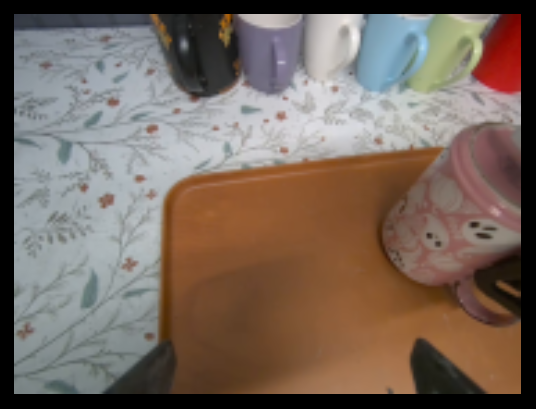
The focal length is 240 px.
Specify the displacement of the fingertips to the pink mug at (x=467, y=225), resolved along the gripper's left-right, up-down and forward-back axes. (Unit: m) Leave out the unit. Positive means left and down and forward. [-0.117, -0.013, 0.076]
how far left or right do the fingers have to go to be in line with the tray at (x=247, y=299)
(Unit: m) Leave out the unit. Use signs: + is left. 0.041
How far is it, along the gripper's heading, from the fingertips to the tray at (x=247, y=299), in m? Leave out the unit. 0.107
